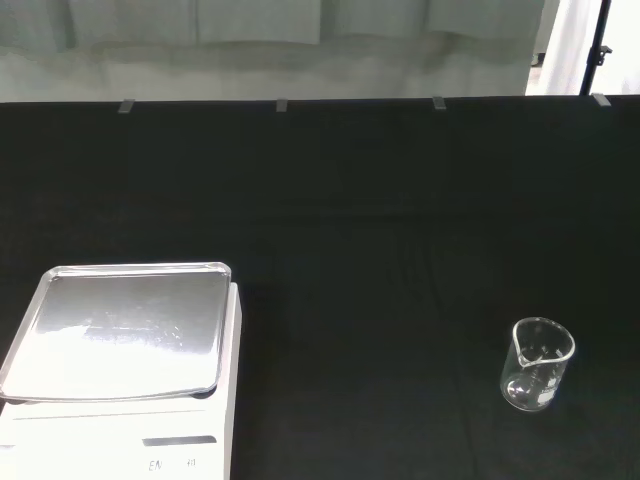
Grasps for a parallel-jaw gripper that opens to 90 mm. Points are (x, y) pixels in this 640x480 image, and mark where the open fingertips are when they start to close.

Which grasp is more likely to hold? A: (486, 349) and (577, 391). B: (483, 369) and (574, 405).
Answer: A

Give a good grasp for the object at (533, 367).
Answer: [[495, 343], [578, 374]]

